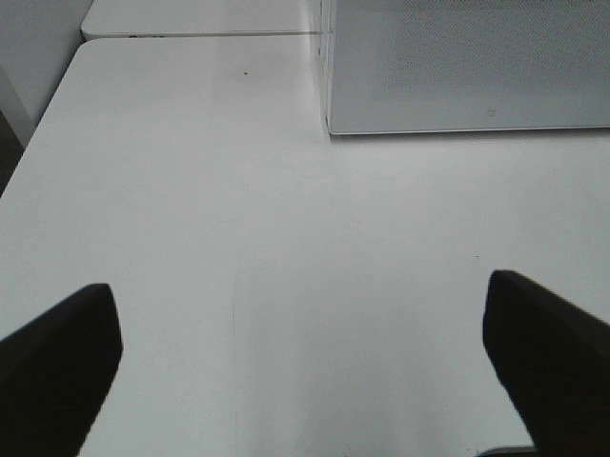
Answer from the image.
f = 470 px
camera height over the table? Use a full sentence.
The lens's height over the table is 347 mm.
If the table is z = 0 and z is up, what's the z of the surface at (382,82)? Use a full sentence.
The surface at (382,82) is 78 mm above the table.
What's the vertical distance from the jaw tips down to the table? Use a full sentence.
The tool tip's height over the table is 236 mm.
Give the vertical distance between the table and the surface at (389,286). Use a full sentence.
The surface at (389,286) is 0 mm above the table.
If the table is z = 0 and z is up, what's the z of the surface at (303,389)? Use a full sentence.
Measured up from the table, the surface at (303,389) is at 0 mm.
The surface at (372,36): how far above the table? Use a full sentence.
The surface at (372,36) is 127 mm above the table.
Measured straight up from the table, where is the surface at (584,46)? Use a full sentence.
Measured up from the table, the surface at (584,46) is at 110 mm.
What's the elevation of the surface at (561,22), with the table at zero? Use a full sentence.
Relative to the table, the height of the surface at (561,22) is 134 mm.
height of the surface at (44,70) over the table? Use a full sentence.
Measured up from the table, the surface at (44,70) is at 23 mm.
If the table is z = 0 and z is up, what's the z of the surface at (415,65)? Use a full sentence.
The surface at (415,65) is 95 mm above the table.
